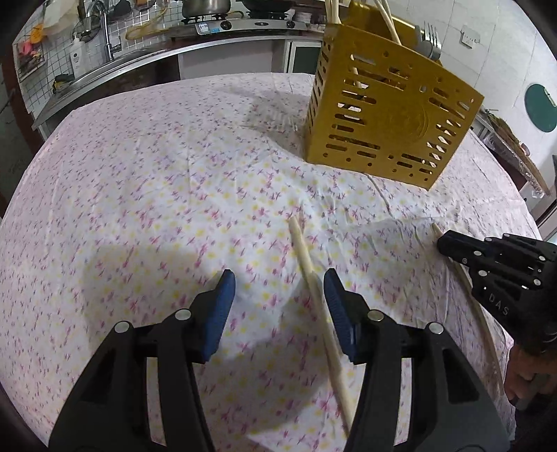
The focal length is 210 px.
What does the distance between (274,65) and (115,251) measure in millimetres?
1253

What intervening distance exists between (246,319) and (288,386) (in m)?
0.047

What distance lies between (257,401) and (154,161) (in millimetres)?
207

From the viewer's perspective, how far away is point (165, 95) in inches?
10.24

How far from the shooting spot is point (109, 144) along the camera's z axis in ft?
0.611

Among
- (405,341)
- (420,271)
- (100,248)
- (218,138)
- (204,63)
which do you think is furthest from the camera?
(204,63)

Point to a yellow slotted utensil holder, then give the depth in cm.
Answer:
(390, 114), 14.4 cm

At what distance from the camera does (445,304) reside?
126 millimetres

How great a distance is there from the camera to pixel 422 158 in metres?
0.172

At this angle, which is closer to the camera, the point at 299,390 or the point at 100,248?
the point at 299,390

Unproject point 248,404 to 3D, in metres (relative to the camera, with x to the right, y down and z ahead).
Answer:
(-0.016, 0.100, 0.085)

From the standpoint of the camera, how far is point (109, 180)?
15.6 cm

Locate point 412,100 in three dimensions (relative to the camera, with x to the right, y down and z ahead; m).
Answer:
(0.108, -0.098, 0.128)

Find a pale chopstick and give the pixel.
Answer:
(314, 277)

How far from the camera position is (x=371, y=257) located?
145mm

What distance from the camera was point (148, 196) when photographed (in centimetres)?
15.1

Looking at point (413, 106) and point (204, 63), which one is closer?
point (413, 106)

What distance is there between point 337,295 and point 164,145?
0.204 meters

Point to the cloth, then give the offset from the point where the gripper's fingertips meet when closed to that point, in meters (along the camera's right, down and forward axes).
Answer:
[122, 191], offset (-0.136, -0.062, 0.021)

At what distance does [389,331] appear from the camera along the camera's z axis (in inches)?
2.57
